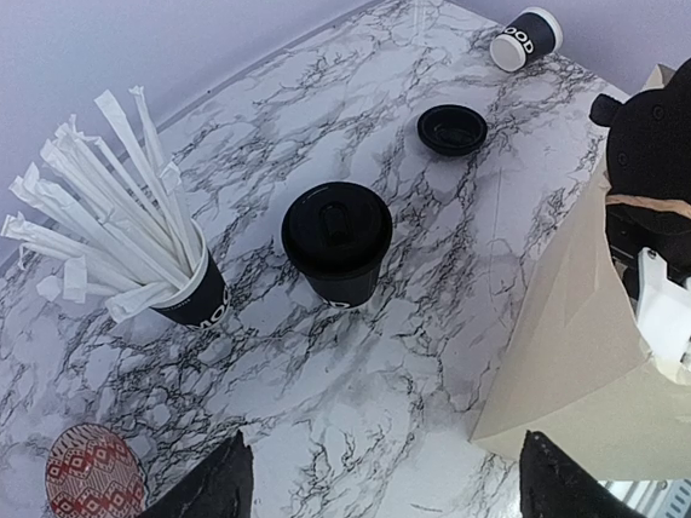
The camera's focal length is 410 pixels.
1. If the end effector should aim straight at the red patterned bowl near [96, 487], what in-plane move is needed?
Left: 0.285 meters, down: 0.250 meters
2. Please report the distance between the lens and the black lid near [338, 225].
About 0.313 meters
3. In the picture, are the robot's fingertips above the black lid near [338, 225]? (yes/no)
No
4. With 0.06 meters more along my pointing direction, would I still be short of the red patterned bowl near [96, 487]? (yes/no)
Yes
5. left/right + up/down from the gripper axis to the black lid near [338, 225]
Left: 0.035 meters, down: 0.029 meters
